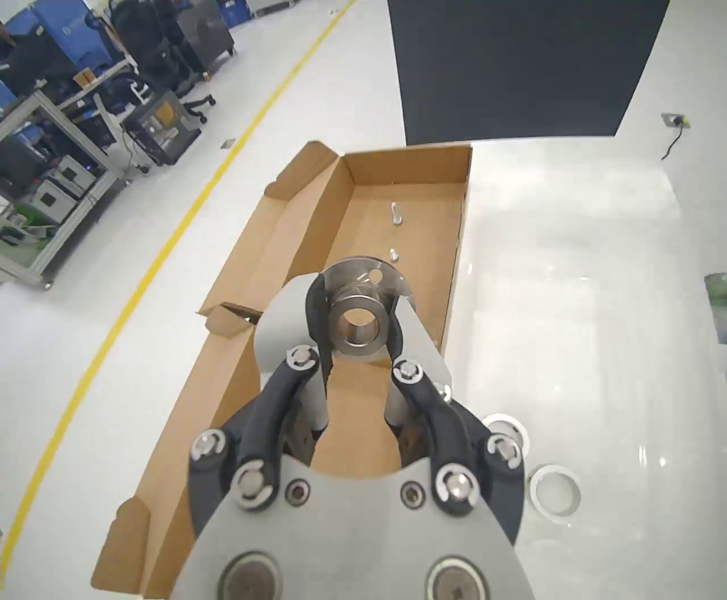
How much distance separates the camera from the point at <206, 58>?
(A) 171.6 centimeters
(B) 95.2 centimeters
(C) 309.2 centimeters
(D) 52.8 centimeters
(C)
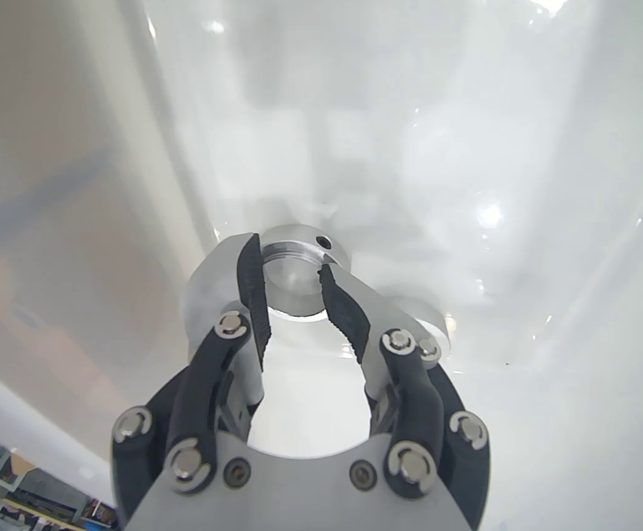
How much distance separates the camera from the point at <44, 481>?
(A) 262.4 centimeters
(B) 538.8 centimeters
(A)
